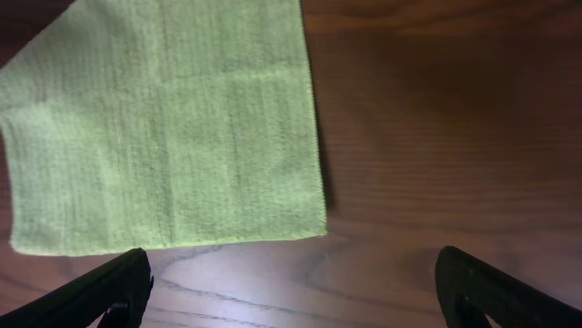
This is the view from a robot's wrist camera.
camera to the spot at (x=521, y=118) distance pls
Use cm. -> 24.0 centimetres
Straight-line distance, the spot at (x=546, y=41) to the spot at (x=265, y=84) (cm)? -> 23.3 centimetres
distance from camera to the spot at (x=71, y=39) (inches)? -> 11.2 inches
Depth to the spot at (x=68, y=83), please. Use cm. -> 28.3 centimetres
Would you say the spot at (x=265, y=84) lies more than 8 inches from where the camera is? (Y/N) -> Y
